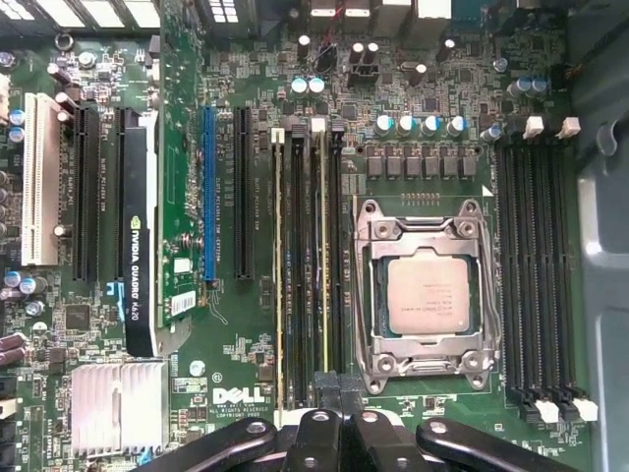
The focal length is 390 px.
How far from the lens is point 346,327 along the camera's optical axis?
20.6cm

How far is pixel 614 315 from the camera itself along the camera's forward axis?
0.20 metres

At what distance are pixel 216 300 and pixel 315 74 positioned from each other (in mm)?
134

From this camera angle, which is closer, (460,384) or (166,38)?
(166,38)

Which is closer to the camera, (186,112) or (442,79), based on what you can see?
(186,112)

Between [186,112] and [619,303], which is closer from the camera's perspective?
[186,112]

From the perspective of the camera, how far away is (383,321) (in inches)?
8.06

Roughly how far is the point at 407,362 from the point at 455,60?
0.17m

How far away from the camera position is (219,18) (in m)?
0.20

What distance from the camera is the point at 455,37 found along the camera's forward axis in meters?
0.22

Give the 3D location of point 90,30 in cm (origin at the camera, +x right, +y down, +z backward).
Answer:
(-11.8, -11.2, -20.5)

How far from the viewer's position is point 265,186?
0.21m

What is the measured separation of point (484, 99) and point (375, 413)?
7.25 inches

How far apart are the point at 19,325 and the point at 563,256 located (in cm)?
29.2

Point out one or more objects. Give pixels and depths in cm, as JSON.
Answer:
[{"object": "CPU socket", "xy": [424, 296], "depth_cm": 20.3}]

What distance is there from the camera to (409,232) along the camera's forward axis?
20.8cm

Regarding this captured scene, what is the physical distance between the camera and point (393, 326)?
20.2cm

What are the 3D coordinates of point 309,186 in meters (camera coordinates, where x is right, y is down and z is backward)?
(-0.002, -0.029, -0.208)
